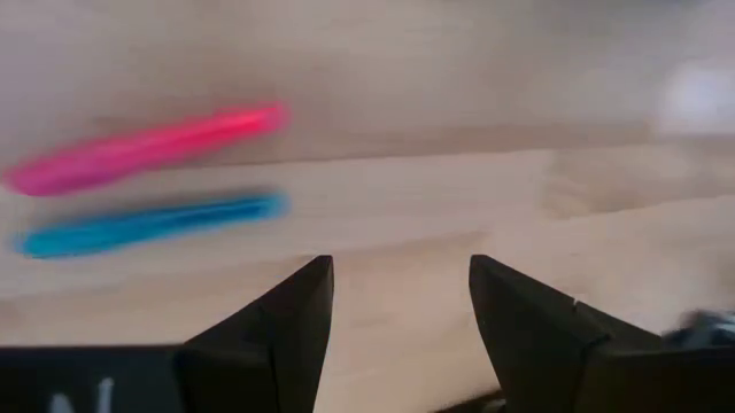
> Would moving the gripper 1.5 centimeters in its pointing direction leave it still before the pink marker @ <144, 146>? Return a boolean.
true
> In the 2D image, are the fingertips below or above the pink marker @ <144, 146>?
below
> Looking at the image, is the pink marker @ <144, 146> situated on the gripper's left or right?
left
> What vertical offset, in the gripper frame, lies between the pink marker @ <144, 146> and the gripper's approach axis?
up: 3.3 centimeters
